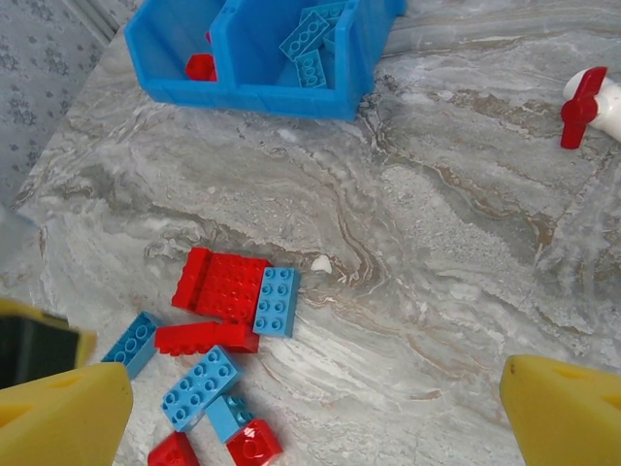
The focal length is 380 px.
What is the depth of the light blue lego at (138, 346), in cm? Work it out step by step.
True size ~ 3.6 cm
Edge pixels: (123, 334), (150, 356)
Size in pixels = sqrt((150 - 123)**2 + (356 - 334)**2) = 35 px
Distance = focal length * true size / size in pixels = 380 * 3.6 / 35 = 39.1 cm
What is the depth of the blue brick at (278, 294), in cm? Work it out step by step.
True size ~ 6.3 cm
Edge pixels: (272, 335), (282, 268)
Size in pixels = sqrt((282 - 272)**2 + (335 - 268)**2) = 68 px
Distance = focal length * true size / size in pixels = 380 * 6.3 / 68 = 35.2 cm
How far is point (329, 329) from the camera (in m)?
0.35
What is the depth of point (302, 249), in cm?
39.1
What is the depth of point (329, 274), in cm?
37.0
